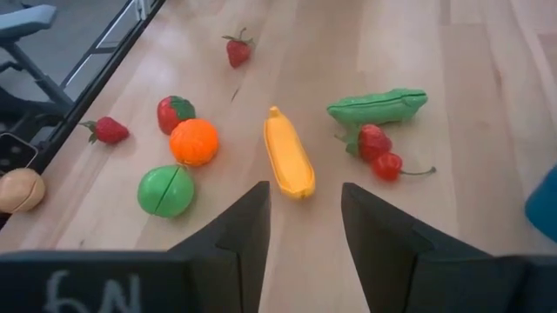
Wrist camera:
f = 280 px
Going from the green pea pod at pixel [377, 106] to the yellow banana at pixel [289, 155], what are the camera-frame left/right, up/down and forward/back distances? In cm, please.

8.5 cm left, then 4.7 cm down, then 1.4 cm back.

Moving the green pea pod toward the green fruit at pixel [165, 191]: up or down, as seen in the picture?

Down.

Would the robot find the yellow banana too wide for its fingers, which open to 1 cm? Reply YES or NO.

YES.

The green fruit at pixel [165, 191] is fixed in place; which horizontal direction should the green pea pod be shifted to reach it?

Left.

